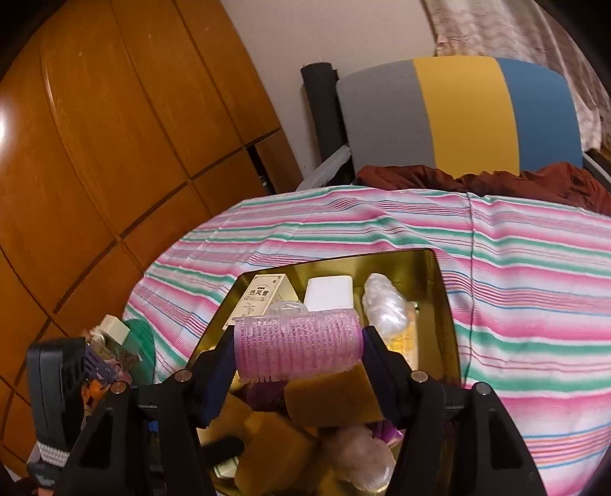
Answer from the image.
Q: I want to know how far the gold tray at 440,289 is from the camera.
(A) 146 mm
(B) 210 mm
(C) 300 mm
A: B
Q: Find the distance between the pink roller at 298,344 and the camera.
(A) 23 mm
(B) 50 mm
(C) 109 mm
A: C
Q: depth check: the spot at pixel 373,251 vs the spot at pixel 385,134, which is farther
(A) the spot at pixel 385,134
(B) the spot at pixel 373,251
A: A
